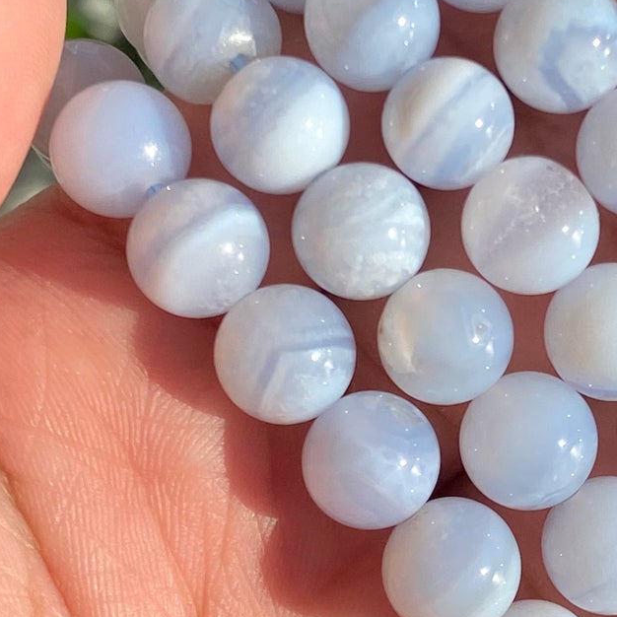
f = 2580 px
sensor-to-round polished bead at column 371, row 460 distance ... 18.3 centimeters.
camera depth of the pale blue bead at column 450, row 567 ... 18.2 centimeters.
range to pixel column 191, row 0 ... 19.0 centimeters.
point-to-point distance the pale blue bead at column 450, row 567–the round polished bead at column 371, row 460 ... 0.9 centimeters.
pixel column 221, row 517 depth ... 18.8 centimeters.
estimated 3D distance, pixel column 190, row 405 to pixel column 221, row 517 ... 0.9 centimeters.
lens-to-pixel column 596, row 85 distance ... 18.9 centimeters.
